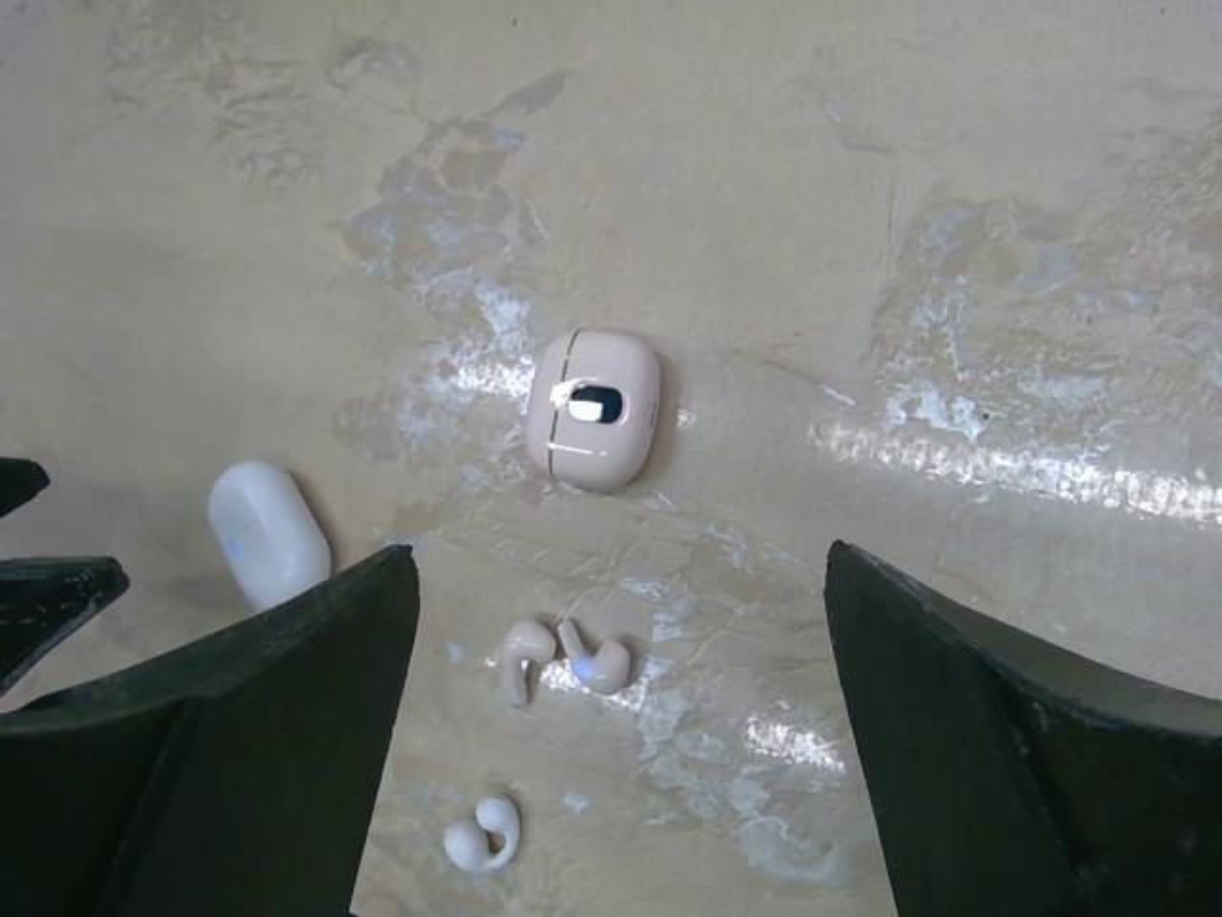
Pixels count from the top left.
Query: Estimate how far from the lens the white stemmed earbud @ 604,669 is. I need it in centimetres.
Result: 24.9
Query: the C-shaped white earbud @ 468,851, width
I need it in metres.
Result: 0.018
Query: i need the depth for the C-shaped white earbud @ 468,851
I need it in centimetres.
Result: 25.9
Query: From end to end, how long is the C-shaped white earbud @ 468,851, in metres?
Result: 0.027
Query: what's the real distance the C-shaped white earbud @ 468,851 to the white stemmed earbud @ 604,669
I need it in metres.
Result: 0.082
